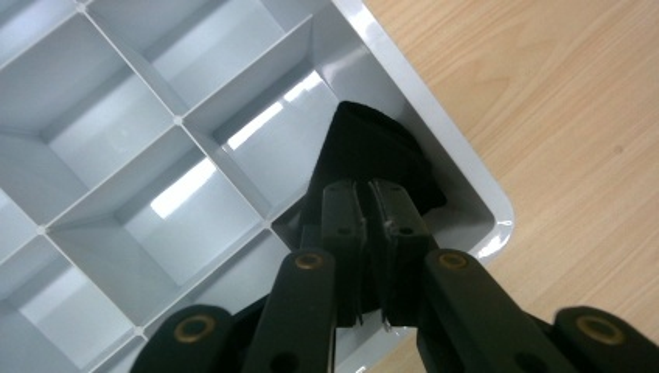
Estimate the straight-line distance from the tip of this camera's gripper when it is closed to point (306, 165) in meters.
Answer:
0.095

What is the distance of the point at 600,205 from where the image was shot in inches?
9.08

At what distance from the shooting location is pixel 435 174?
156 millimetres

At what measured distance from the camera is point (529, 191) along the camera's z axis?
225mm

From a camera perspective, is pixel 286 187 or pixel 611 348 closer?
pixel 611 348

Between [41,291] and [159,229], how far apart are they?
73mm

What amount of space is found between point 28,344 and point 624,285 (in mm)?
376

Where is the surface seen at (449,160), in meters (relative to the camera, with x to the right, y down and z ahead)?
(0.048, -0.010, 0.135)

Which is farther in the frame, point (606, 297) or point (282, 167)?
point (606, 297)

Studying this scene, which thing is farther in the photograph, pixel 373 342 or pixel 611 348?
pixel 373 342

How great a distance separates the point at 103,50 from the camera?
16.6 centimetres

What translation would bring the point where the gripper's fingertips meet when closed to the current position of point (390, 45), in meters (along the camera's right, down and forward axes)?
(0.013, -0.061, 0.013)

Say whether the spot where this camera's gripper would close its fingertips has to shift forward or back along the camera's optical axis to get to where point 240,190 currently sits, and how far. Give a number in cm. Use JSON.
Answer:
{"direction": "forward", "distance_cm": 3.6}

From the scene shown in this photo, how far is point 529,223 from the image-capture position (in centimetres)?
22.6

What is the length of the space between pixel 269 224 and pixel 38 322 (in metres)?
0.157

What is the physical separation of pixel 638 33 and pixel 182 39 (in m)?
0.295

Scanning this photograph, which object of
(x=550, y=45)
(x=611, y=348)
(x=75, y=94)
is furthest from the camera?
(x=550, y=45)

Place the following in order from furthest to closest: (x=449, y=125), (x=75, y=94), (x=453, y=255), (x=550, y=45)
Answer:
(x=550, y=45), (x=75, y=94), (x=449, y=125), (x=453, y=255)

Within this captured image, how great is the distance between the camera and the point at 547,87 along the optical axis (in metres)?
0.222

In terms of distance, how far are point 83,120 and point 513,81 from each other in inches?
10.33

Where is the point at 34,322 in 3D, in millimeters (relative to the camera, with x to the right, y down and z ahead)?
(-167, 77, 190)

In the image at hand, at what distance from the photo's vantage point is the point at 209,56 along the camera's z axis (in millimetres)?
193

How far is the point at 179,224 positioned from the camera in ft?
0.643

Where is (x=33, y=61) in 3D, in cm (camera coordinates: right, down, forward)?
(-12.8, -5.4, 14.5)

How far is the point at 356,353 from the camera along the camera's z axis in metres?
0.130

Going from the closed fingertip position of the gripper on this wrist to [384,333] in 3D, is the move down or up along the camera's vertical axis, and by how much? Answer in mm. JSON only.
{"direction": "down", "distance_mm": 50}

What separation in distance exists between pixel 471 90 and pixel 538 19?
0.218ft
